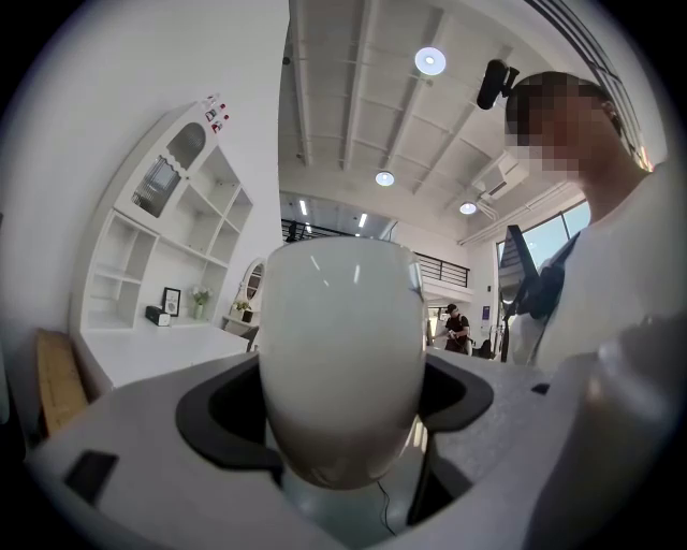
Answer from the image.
distance camera the cup located at (345, 353)
Use m.
0.06 metres

the depth at the spot at pixel (448, 257) (m)?
5.54 metres

Compute the depth of the spot at pixel (466, 237) in camera coordinates. Use m.
5.41 metres

Report the point-to-point distance between the cup located at (345, 353) and the spot at pixel (410, 169). Use m.
6.31 metres

what depth is the spot at pixel (206, 286) at
Use m.
1.14 metres

